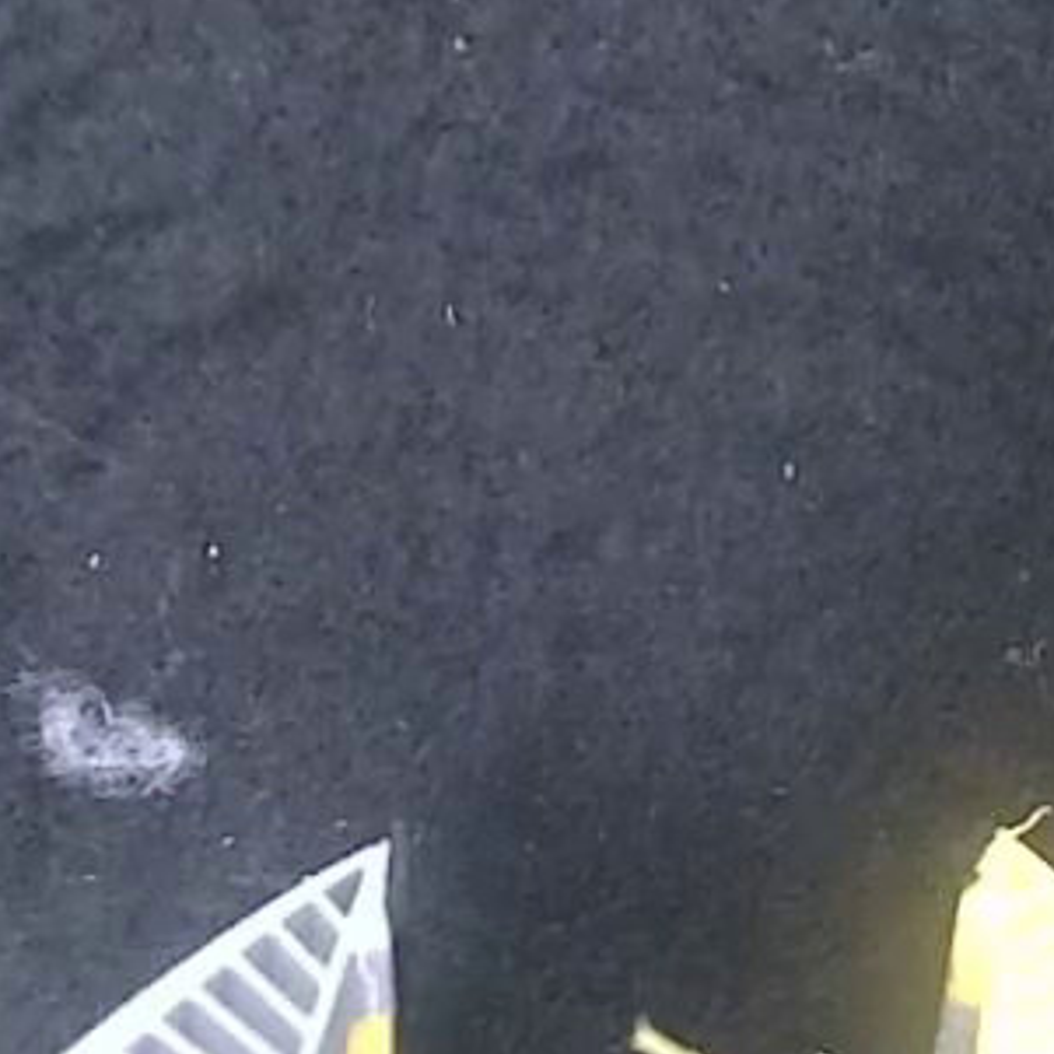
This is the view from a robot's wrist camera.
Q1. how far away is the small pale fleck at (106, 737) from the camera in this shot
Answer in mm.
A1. 142 mm

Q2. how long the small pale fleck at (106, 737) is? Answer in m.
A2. 0.016 m

